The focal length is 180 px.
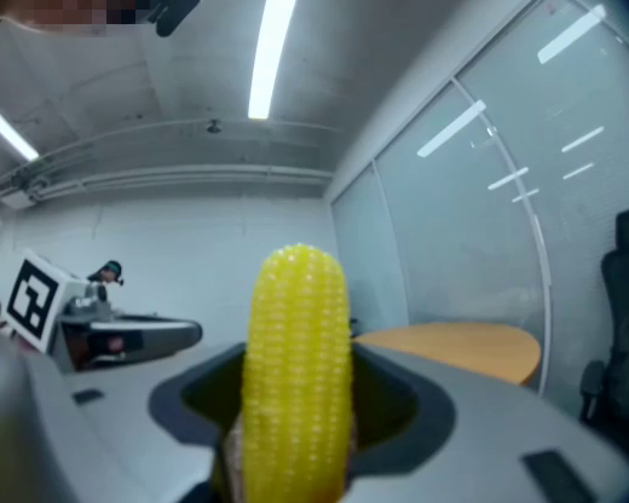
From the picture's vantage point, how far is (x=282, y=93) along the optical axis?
6.178ft

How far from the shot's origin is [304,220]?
276.3 centimetres

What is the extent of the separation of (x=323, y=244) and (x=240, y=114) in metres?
2.29

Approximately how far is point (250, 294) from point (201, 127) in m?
2.44

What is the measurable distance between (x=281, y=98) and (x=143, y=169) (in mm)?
1988

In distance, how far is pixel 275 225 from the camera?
8.563 feet

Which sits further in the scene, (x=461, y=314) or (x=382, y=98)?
(x=382, y=98)

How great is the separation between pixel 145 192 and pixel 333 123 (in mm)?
3053

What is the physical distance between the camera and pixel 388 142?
1.54m

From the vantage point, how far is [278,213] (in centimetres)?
267.2

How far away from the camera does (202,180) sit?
205.7cm

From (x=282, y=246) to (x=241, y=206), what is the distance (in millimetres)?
861

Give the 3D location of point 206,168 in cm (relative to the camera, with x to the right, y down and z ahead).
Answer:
(-131.3, -104.2, 191.2)

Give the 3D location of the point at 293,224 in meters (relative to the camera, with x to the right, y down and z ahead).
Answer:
(-0.313, -0.410, 2.695)

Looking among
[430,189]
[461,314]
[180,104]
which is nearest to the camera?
[461,314]

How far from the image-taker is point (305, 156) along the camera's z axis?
2844 millimetres

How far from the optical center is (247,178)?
222.8 centimetres

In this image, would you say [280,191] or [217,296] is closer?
[217,296]

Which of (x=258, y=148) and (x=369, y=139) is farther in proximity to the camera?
(x=258, y=148)

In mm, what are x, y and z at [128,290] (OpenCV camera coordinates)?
(-2525, 527, 1733)

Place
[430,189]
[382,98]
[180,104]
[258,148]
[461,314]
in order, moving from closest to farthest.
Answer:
[461,314]
[430,189]
[382,98]
[180,104]
[258,148]

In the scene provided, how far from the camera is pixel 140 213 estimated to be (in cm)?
198.9

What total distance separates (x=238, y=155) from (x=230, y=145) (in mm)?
236
